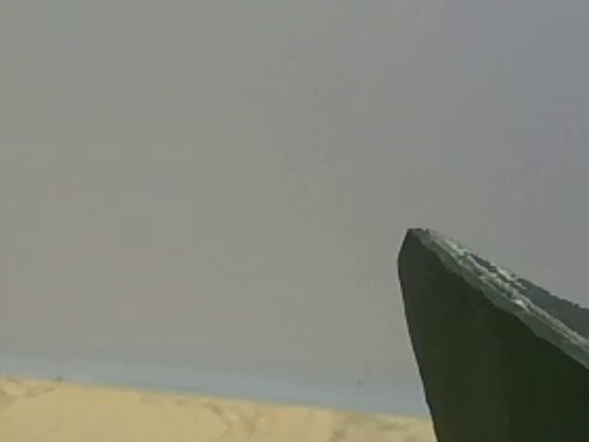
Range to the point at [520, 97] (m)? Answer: The depth is 0.752 m.
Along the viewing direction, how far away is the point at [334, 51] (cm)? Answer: 74.7 cm from the camera.
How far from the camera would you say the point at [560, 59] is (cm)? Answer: It's roughly 73.8 cm from the lens.
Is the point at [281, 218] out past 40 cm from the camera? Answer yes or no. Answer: Yes.
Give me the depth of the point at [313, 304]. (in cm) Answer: 83.6 cm, roughly.
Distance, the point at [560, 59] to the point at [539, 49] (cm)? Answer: Looks like 2.0 cm.
